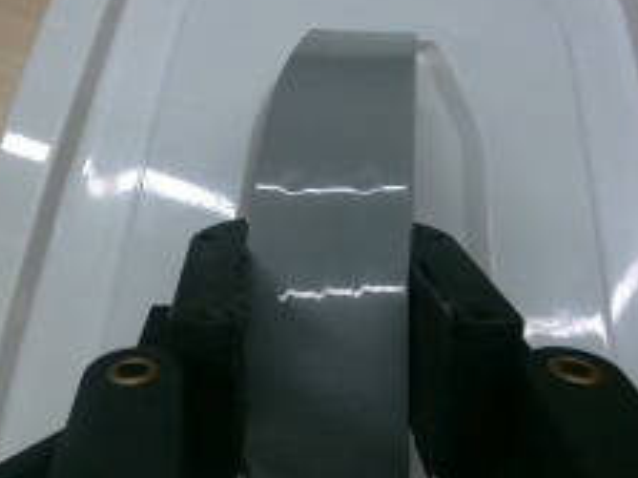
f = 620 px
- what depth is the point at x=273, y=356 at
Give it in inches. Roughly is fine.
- Roughly 3 inches from the viewpoint.
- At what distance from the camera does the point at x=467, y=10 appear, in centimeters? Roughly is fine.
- Roughly 21 centimeters from the viewpoint.
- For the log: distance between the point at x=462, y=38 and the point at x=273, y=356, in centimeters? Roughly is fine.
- It's about 15 centimeters.
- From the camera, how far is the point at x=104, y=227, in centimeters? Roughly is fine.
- That's 16 centimeters.
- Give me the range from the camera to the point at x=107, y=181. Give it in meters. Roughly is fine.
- It's roughly 0.17 meters from the lens.
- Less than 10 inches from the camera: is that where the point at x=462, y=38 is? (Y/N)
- Y.
